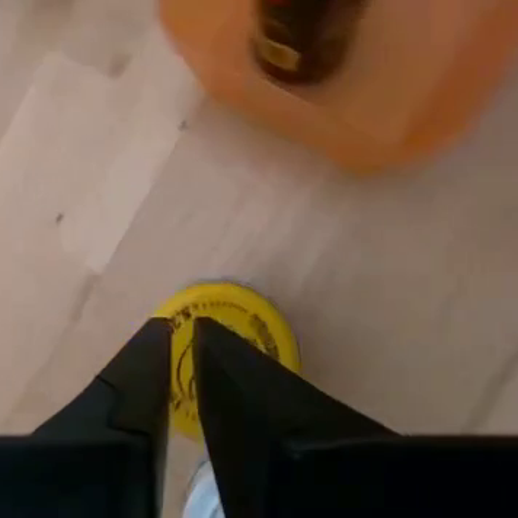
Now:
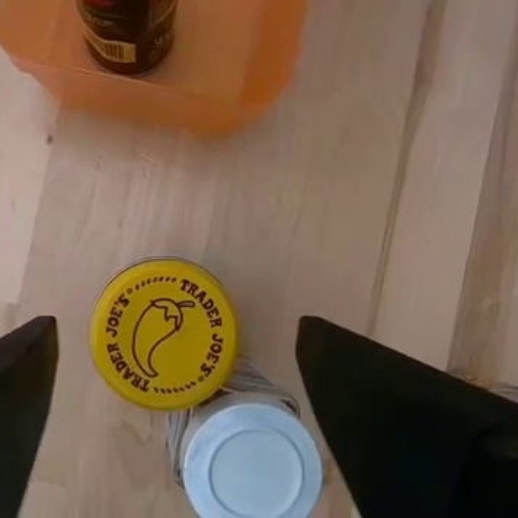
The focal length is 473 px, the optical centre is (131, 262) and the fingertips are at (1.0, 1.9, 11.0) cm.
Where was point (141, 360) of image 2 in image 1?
[183, 380]
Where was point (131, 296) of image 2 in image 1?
[196, 311]
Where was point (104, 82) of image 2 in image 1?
[254, 84]
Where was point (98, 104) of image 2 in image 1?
[242, 104]
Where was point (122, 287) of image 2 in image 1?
[192, 299]
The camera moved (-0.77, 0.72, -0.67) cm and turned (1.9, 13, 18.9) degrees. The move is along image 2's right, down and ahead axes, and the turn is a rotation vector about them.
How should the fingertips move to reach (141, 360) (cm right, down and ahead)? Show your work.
In image 1: (183, 380)
Lens distortion: small
Corrected for the turn = (183, 380) rotated by (-1.9, -13, -18.9) degrees = (115, 390)
Shift in y = 390 - 360 = 30 px
Pixels from centre = 390 - 262 = 128 px
Depth = (focal length * move down - pixels from centre * move ahead) / shift = (473 * 0.72 - 128 * (-0.67)) / 30 = (340.56 - (-85.76)) / 30 = 426.32 / 30 = 14.2 cm
Right of the camera = (x - centre x) * depth / focal length = (141 - 131) * 14.2 / 473 = 0.3 cm
Down from the camera = (y - centre y) * depth / focal length = (360 - 262) * 14.2 / 473 = 2.9 cm
From the fingertips = (right, down, depth) - fingertips = (0.3, 2.9, 14.2) - (1.0, 1.9, 11.0) = (-0.7, 1.0, 3.2) cm
Is that point where the fingertips would close? no
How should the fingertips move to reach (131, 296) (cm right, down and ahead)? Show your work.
In image 1: (196, 311)
Lens distortion: small
Corrected for the turn = (196, 311) rotated by (-1.9, -13, -18.9) degrees = (105, 320)
Shift in x = 105 - 131 = -26 px
Pixels from centre = 105 - 131 = -26 px
Depth = (focal length * move right - pixels from centre * move ahead) / shift = (473 * (-0.77) - (-26) * (-0.67)) / (-26) = (-364.21 - 17.42) / (-26) = -381.63 / (-26) = 14.7 cm
Right of the camera = (x - centre x) * depth / focal length = (131 - 131) * 14.7 / 473 = 0.0 cm
Down from the camera = (y - centre y) * depth / focal length = (296 - 262) * 14.7 / 473 = 1.1 cm
From the fingertips = (right, down, depth) - fingertips = (0.0, 1.1, 14.7) - (1.0, 1.9, 11.0) = (-1.0, -0.8, 3.7) cm
Is that point where the fingertips would close? no
